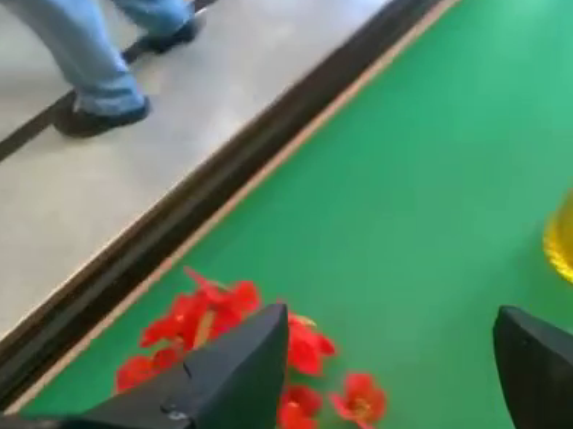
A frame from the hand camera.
[INFO] the loose red flower near (359,400) L-R distance from jaws: Left: 0.006 m.
[INFO] fingertip plane to the loose red flower near (359,400): 0.105 m.
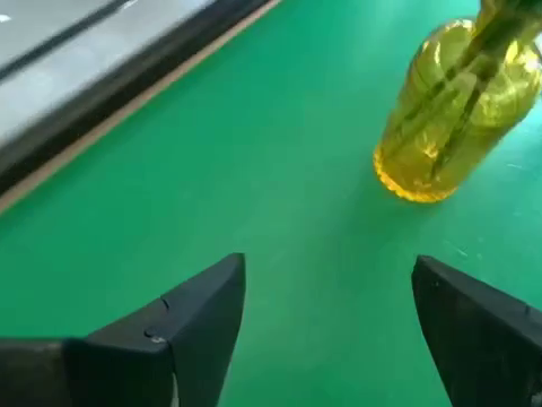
[INFO] the yellow vase L-R distance from jaws: Right: 0.071 m.
[INFO] fingertip plane to the yellow vase: 0.088 m.
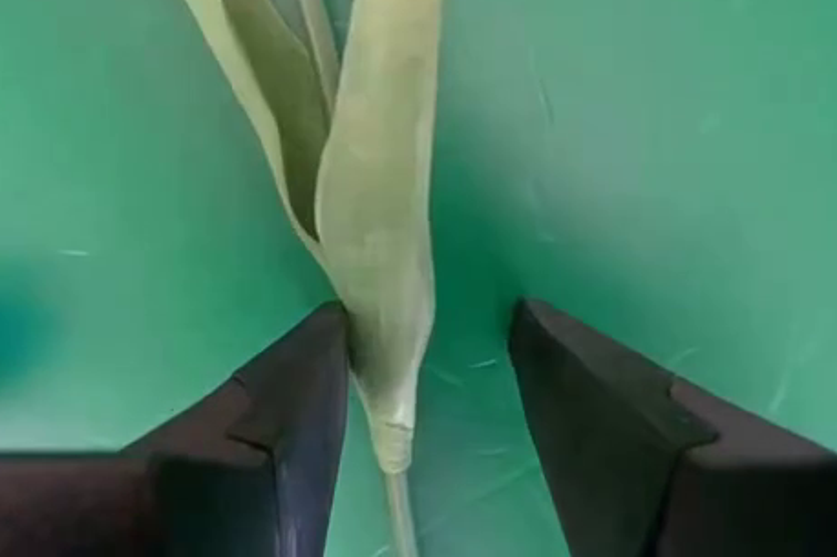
[INFO] the pale green leaf near (377,338) L-R distance from jaws: Left: 0.010 m.
